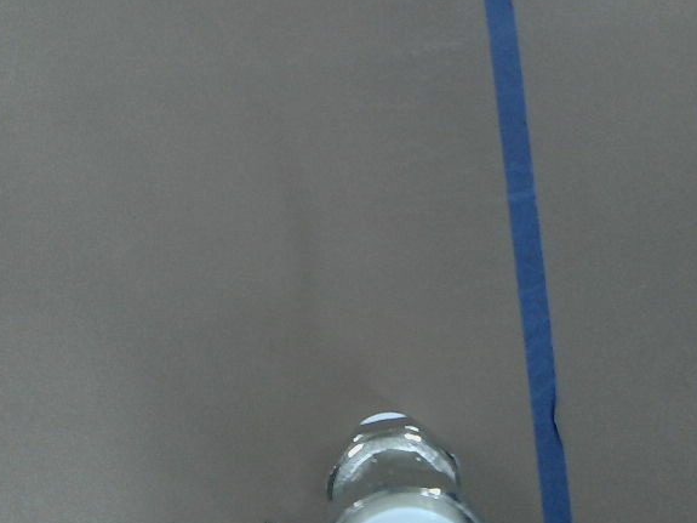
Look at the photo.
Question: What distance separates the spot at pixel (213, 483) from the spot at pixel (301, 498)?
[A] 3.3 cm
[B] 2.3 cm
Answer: A

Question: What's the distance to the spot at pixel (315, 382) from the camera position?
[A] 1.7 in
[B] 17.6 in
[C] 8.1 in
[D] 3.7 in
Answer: C

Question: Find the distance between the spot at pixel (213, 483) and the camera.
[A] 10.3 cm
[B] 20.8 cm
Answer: B

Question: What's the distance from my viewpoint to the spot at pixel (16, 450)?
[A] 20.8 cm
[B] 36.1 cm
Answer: A

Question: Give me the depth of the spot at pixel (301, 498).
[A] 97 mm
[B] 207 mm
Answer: B

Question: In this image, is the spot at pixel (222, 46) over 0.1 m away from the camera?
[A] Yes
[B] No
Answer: A

